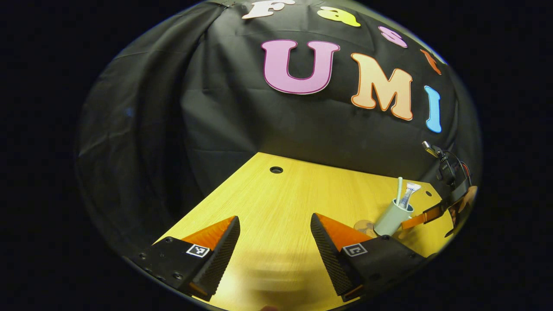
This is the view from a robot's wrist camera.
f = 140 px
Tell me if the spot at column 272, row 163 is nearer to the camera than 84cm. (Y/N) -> Y
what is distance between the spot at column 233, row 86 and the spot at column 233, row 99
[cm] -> 7.4cm
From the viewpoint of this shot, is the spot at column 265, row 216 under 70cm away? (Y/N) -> Y
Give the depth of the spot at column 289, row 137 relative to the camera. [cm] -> 63.2cm
